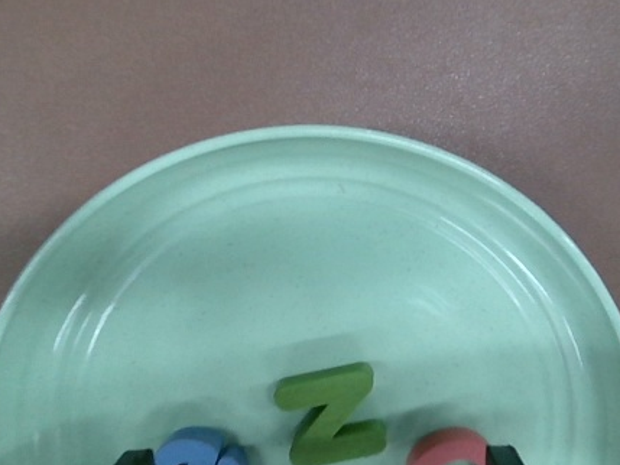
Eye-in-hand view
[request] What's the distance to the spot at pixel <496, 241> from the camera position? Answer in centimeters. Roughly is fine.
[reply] 17
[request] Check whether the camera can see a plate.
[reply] yes
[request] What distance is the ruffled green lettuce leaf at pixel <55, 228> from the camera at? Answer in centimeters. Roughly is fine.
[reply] not found
